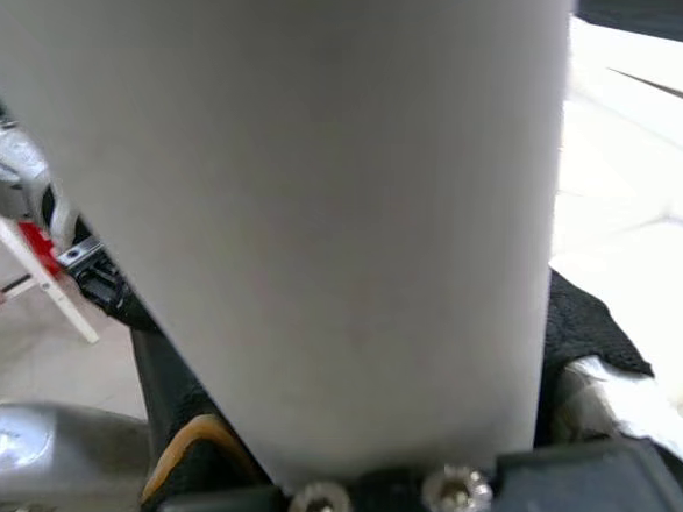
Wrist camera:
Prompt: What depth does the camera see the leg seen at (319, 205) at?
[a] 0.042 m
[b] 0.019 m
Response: a

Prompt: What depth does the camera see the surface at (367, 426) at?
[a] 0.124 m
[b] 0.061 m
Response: b

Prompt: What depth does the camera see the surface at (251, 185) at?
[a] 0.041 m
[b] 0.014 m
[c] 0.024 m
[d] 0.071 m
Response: a

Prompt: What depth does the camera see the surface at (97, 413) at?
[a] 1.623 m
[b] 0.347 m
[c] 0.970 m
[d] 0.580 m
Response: b

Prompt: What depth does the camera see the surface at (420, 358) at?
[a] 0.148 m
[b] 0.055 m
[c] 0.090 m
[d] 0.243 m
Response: b

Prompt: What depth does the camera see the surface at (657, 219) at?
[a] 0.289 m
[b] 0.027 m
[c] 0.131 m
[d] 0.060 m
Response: a

